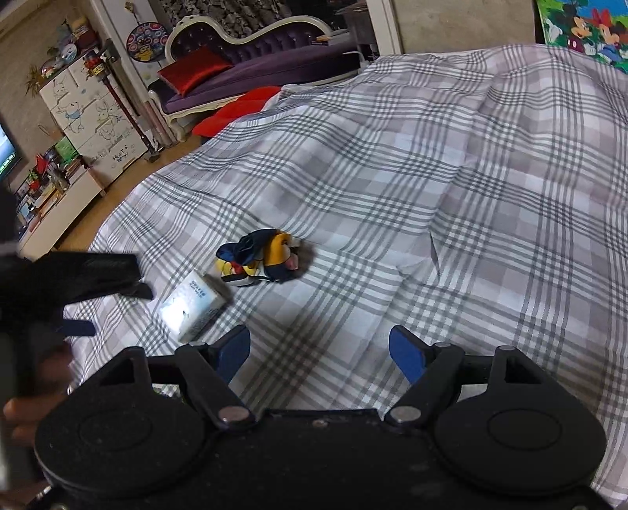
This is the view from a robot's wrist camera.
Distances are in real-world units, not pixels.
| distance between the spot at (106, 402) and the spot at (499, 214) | 337 mm. |
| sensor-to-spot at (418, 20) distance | 480 mm. |
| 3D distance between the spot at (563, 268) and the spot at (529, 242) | 45 mm. |
